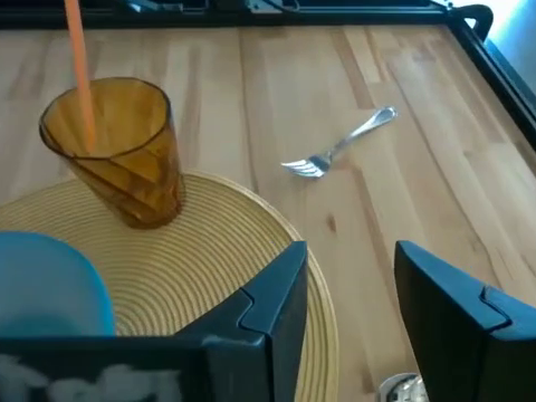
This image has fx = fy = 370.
Q: Which way, and how far, should the hand shift sideways to be centered on the blue bowl at x=38, y=289? Answer in m.
A: 0.206m left
Q: The blue bowl at x=38, y=289: how far above or below the gripper axis, as the wrist camera sees it? Answer in m.
A: 0.089m down
Q: How far back from the lens is the blue bowl at x=38, y=289? Answer in m.
A: 0.247m
Q: Could you tell me how far to the left or right the fork at x=313, y=166 is from the fingers? Answer in m.
A: 0.023m left
Q: What's the range from the camera to the fork at x=313, y=166? Answer in m.
A: 0.402m
